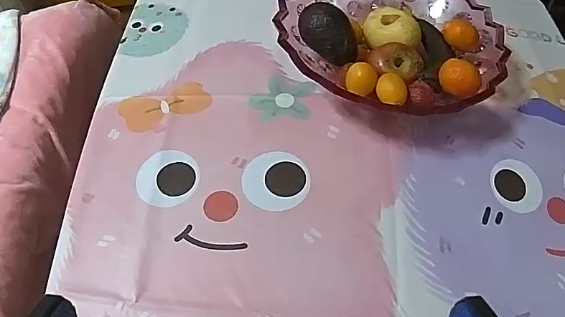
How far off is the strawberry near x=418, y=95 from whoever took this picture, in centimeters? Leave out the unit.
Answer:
41.3
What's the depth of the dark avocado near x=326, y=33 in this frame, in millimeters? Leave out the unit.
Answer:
452
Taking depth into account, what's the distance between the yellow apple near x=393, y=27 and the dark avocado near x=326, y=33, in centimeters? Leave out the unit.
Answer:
8.6
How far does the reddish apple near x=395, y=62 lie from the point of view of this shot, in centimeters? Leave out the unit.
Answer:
44.3
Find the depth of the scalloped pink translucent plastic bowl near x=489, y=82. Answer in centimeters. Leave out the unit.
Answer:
41.2
